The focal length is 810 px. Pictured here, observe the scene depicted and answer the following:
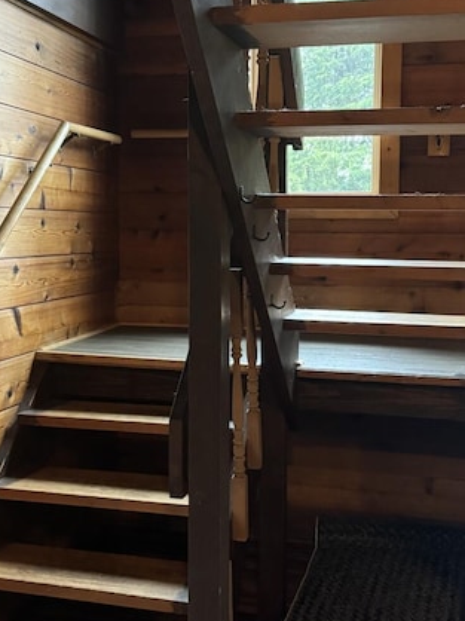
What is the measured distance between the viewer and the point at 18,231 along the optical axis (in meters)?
2.77

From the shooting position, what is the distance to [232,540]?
259cm

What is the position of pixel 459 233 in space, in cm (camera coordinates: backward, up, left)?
(-338, 32, -94)

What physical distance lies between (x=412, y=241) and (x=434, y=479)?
977 mm

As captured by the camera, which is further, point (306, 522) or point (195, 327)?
point (306, 522)

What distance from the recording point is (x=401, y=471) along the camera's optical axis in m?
3.34

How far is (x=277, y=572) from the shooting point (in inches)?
116

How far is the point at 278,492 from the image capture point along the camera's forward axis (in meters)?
2.96

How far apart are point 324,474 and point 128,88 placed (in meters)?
1.88

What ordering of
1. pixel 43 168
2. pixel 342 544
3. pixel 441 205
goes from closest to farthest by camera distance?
pixel 441 205
pixel 43 168
pixel 342 544

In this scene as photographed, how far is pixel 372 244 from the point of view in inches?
136

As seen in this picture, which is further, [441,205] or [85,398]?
[85,398]

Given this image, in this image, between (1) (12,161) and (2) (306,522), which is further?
(2) (306,522)

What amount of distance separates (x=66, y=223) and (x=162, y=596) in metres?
1.48

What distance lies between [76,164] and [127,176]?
0.43 metres

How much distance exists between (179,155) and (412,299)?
1.18 metres

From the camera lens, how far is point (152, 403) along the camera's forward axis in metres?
2.90

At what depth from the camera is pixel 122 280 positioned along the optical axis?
3672mm

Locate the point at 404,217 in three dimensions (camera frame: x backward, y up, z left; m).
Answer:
(-3.40, 0.39, -0.72)

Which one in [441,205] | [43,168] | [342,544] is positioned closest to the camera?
[441,205]

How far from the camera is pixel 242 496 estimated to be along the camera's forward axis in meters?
2.49

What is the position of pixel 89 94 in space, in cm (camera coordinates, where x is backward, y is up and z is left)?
(-332, 89, 59)

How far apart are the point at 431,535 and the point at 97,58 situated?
236 centimetres
